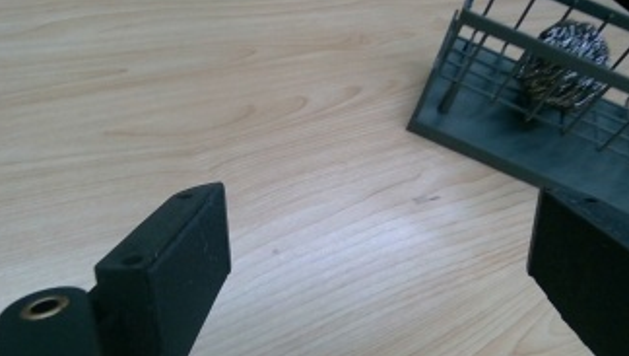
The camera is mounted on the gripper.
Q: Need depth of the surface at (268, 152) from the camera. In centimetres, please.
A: Roughly 29.0 centimetres.
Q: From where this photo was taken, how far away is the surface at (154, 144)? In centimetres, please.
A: About 27.7 centimetres.
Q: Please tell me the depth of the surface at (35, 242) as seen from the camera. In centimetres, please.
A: Approximately 22.7 centimetres.
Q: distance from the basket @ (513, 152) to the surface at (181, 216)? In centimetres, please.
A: Just about 29.3 centimetres.
